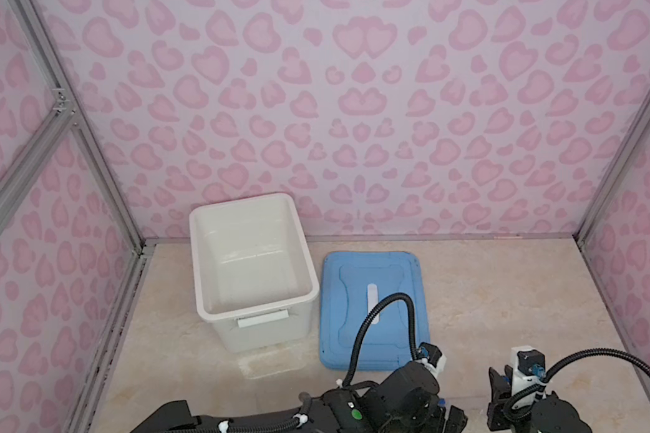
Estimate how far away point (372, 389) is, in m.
0.630
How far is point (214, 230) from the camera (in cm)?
111.4
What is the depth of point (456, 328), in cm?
105.7
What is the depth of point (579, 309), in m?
1.086
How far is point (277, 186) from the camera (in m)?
1.143
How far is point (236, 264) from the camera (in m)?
1.162
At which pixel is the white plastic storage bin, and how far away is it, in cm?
(254, 276), 115.4 cm
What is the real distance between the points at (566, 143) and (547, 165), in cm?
6.2
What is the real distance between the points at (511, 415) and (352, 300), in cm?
48.9
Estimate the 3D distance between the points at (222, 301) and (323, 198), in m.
0.357
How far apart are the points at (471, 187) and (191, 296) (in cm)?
71.0
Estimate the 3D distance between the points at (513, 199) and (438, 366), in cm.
62.7
